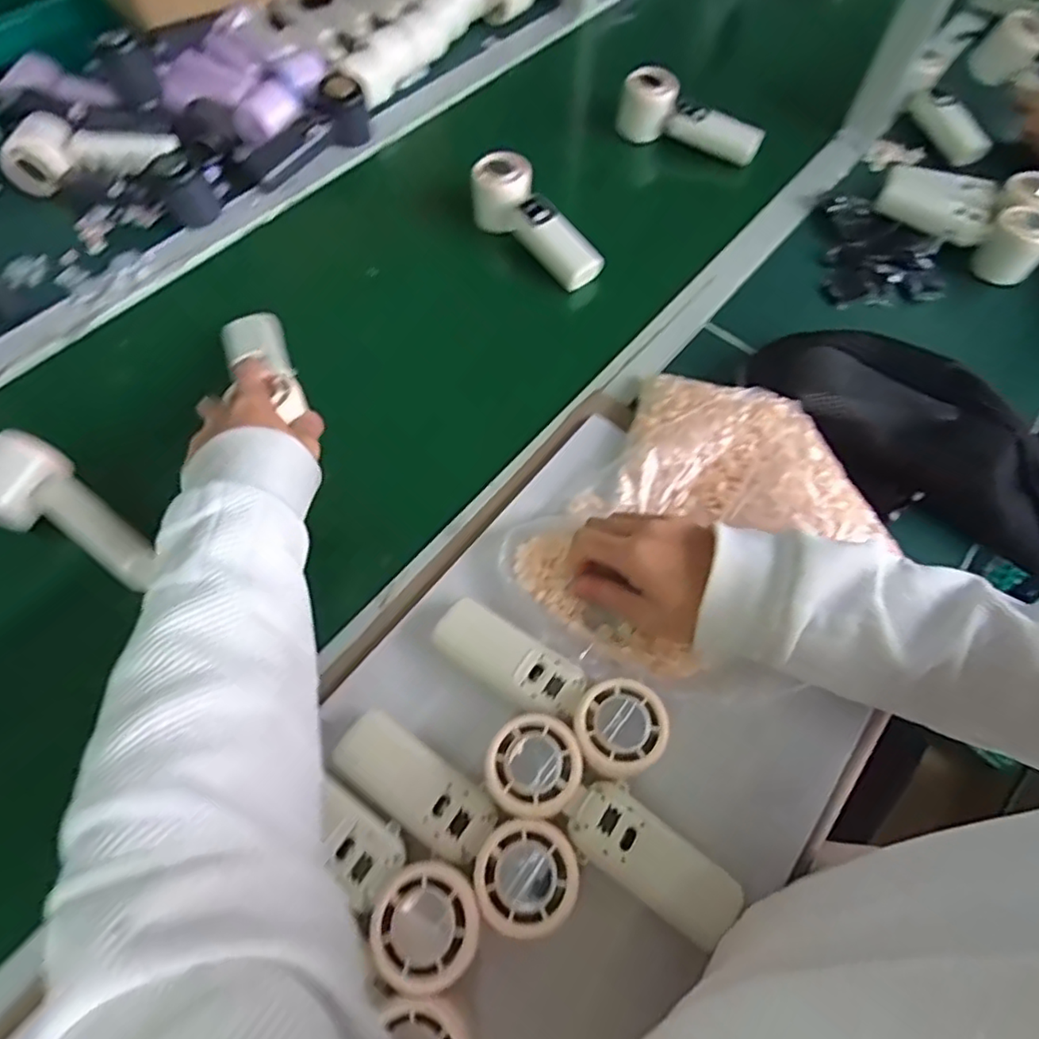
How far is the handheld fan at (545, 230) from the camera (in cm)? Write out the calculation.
Endpoints: (477, 160), (577, 290)
True size: about 16.9 cm
Size in the image = sqrt((577 - 477)^2 + (290 - 160)^2) = 164 px
Focal length: about 630 px
Depth = focal length * true size / size in the image = 630 * 16.9 / 164 = 64.9 cm
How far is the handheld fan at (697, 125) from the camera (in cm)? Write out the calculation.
Endpoints: (618, 100), (765, 131)
True size: about 17.7 cm
Size in the image = sqrt((765 - 618)^2 + (131 - 100)^2) = 150 px
Depth = focal length * true size / size in the image = 630 * 17.7 / 150 = 74.3 cm
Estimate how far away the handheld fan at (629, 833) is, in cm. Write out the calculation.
Endpoints: (494, 737), (735, 921)
True size: about 18.0 cm
Size in the image = sqrt((735 - 494)^2 + (921 - 737)^2) = 303 px
Depth = focal length * true size / size in the image = 630 * 18.0 / 303 = 37.4 cm
